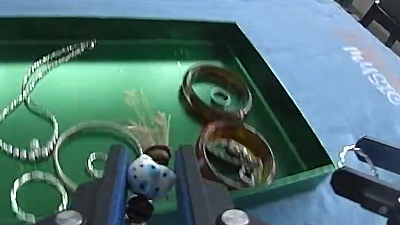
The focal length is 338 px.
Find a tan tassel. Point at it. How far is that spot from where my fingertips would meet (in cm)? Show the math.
Where the fingertips would meet: at (151, 153), depth ≈ 13.1 cm
Tan tassel: at (150, 129), depth ≈ 28.7 cm
Ahead = object depth - fingertip depth = 28.7 - 13.1 = 15.6 cm
Right of the fingertips ≈ -0.2 cm
Down from the fingertips ≈ 2.0 cm
Total distance = √(ahead² + right² + down²) = √(15.6² + (-0.2)² + 2.0²) = 15.7 cm
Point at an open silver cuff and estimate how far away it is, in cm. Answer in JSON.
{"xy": [39, 195], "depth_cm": 21.6}
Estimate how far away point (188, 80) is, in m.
0.331
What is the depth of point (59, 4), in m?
0.417
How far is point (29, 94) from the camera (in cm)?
28.6
